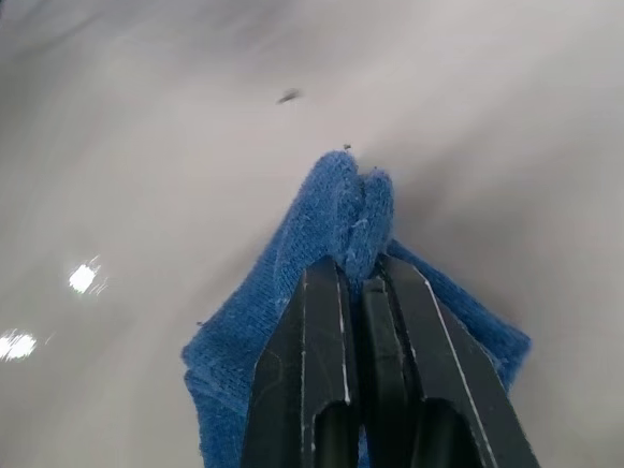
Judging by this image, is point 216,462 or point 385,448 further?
point 216,462

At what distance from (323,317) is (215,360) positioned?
0.051 meters

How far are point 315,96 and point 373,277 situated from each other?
11.3cm

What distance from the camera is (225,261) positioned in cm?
16.1

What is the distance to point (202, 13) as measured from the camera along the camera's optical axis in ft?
0.719

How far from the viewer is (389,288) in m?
0.081

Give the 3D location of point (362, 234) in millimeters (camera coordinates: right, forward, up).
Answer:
(11, 91, 0)

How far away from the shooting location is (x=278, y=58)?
0.631 ft

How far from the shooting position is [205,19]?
217 millimetres

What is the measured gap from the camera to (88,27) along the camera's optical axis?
24.0 centimetres

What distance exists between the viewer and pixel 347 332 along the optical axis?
68 millimetres

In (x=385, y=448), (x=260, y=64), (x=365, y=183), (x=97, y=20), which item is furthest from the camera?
(x=97, y=20)

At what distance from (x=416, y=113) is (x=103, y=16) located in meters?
0.195

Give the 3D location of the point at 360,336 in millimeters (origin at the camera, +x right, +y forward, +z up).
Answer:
(8, 73, -17)

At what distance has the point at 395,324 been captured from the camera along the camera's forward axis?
0.071 meters

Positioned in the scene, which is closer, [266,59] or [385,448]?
[385,448]

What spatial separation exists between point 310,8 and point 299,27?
13 mm
